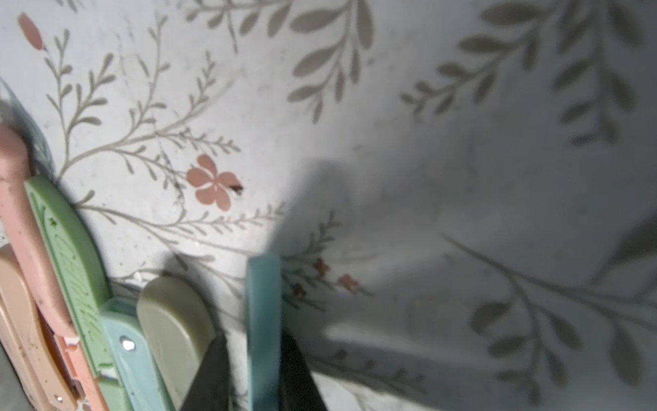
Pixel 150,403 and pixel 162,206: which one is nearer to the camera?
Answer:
pixel 162,206
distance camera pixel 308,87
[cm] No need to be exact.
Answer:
around 6 cm
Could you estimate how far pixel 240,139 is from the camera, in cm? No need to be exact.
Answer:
around 7 cm
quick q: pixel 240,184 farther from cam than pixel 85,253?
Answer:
no
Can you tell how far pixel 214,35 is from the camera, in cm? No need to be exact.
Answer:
around 6 cm
